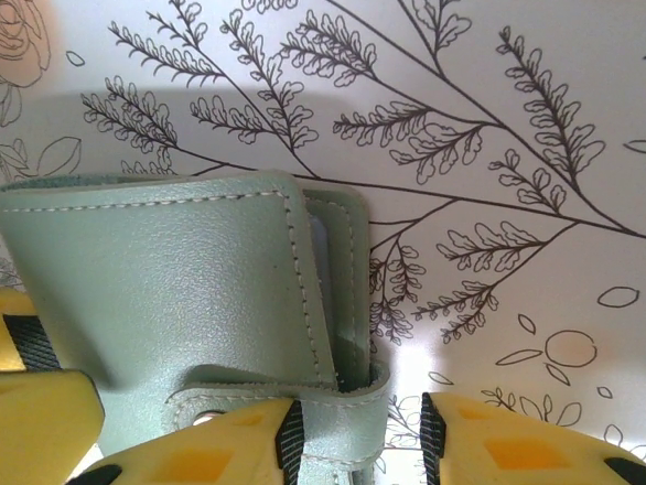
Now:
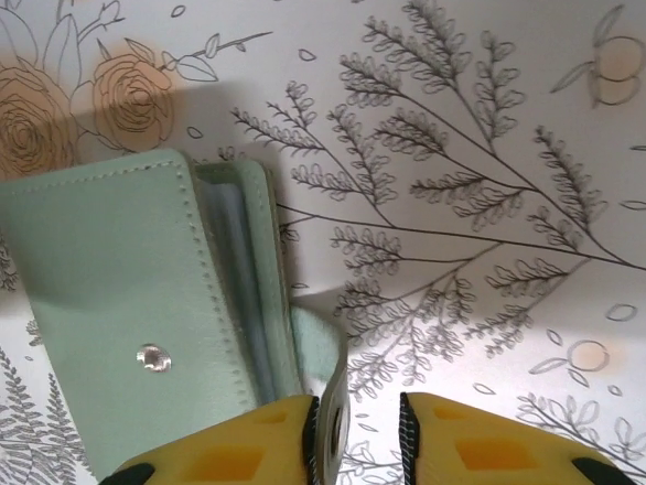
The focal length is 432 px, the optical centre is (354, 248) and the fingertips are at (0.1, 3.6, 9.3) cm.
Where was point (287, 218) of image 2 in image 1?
[194, 168]
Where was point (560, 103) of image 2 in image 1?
out of view
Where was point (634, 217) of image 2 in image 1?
[644, 165]
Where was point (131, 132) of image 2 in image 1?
[9, 61]
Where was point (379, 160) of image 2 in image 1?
[291, 87]
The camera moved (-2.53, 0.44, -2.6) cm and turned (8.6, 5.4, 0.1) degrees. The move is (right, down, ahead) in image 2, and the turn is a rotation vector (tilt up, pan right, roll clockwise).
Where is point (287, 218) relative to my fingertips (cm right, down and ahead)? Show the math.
Match in image 1: (194, 168)
Lens distortion: small
Corrected for the turn = (194, 168) rotated by (-8.6, -5.4, -0.1) degrees = (149, 232)
Shift in x = 149 - 287 = -138 px
Pixels from centre = 149 - 354 = -205 px
Depth = (focal length * move right - pixels from centre * move ahead) / shift = (432 * (-2.53) - (-205) * (-2.6)) / (-138) = (-1092.96 - 533) / (-138) = -1625.96 / (-138) = 11.8 cm
Right of the camera = (x - centre x) * depth / focal length = (287 - 354) * 11.8 / 432 = -1.8 cm
Down from the camera = (y - centre y) * depth / focal length = (218 - 248) * 11.8 / 432 = -0.8 cm
Offset = (right, down, depth) - fingertips = (-1.8, -0.8, 11.8) - (0.1, 3.6, 9.3) = (-1.9, -4.4, 2.5) cm
Between the fingers? no
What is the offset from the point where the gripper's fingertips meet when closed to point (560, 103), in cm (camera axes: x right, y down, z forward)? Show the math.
Match in image 1: out of view, so can't triangulate
Depth ≈ 9.3 cm
Right of the camera = (x - centre x) * depth / focal length = (560 - 354) * 9.3 / 432 = 4.4 cm
Down from the camera = (y - centre y) * depth / focal length = (103 - 248) * 9.3 / 432 = -3.1 cm
Offset = (right, down, depth) - fingertips = (4.4, -3.1, 9.3) - (0.1, 3.6, 9.3) = (4.3, -6.7, 0.0) cm
Between the fingers? no
